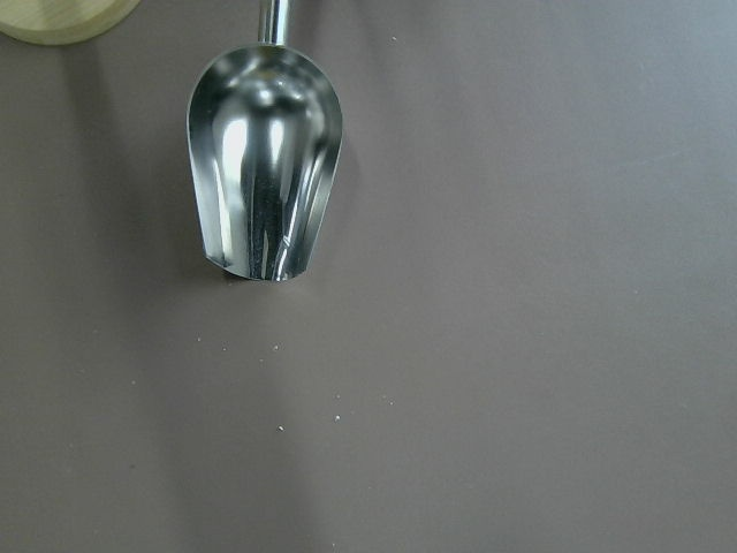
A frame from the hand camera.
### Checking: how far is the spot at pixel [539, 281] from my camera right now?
around 0.367 m

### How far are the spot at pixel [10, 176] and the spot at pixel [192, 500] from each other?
around 0.259 m

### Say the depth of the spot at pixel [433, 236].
around 0.368 m

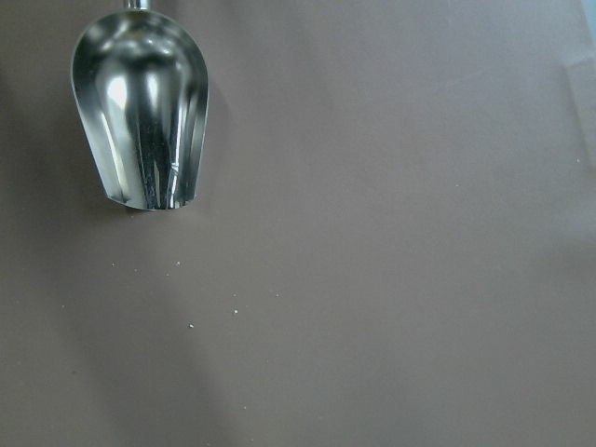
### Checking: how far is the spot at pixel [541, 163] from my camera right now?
around 0.387 m

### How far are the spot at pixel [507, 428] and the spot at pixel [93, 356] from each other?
around 0.383 m

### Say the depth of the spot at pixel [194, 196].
around 0.350 m

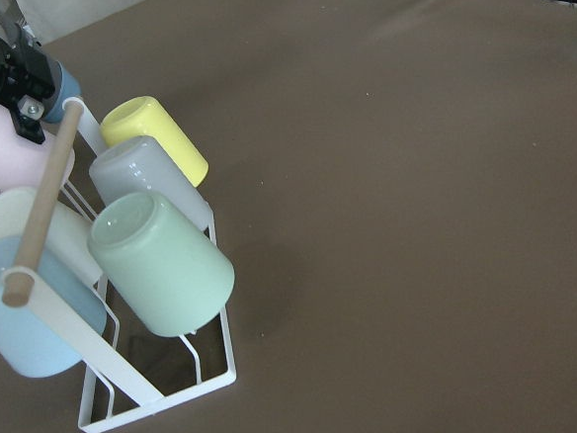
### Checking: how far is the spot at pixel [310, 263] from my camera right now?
around 0.416 m

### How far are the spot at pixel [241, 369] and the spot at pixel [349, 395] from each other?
around 0.091 m

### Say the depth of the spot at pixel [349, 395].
around 0.323 m

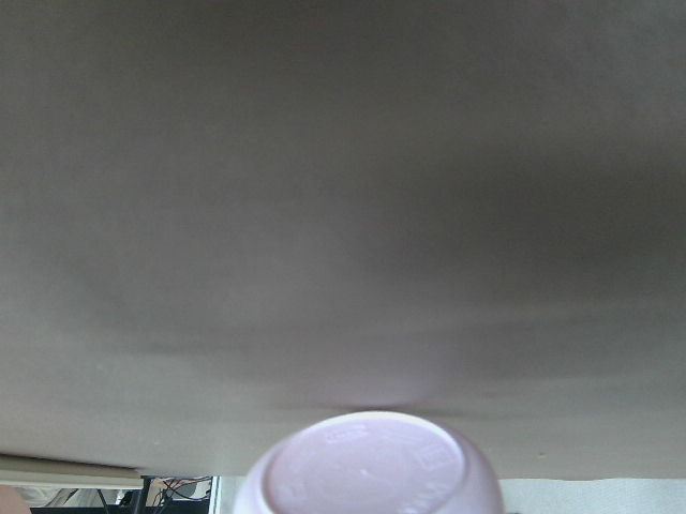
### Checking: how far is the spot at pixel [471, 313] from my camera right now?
around 0.067 m

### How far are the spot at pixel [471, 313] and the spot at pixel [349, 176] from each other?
around 0.035 m

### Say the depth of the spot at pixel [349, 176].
around 0.039 m

